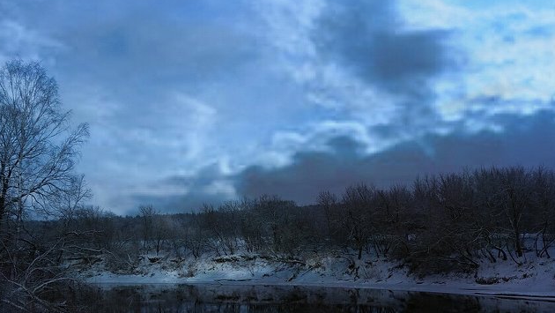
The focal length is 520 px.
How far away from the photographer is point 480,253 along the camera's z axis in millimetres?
60919

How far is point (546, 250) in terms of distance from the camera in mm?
55567

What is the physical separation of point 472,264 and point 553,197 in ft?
37.3

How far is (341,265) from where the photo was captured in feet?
245

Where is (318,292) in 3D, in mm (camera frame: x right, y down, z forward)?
(4745, 15995, 60979)

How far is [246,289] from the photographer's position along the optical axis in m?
67.0

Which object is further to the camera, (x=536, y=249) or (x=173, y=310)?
(x=536, y=249)

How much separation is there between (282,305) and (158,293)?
20647mm

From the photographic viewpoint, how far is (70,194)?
27.0m

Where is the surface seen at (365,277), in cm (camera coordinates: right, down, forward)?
(1147, 1597, 6874)

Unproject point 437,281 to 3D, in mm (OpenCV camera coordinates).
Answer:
(18288, 14426, 60271)

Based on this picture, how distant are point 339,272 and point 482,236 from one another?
2106cm

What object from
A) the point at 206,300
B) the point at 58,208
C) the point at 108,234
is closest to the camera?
the point at 58,208

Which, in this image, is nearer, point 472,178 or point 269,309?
point 269,309

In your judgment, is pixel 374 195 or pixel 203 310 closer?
pixel 203 310

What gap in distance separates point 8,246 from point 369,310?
2769 centimetres

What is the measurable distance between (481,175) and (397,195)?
12.8 metres

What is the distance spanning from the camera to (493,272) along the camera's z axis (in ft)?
187

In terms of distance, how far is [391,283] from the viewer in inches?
2536

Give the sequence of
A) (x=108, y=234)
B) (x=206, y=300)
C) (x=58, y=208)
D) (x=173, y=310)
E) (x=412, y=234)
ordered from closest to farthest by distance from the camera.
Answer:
(x=58, y=208), (x=108, y=234), (x=173, y=310), (x=206, y=300), (x=412, y=234)

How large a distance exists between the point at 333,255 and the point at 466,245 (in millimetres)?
22692

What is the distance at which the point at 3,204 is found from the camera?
26296mm

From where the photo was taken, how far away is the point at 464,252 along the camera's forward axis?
59.2 metres
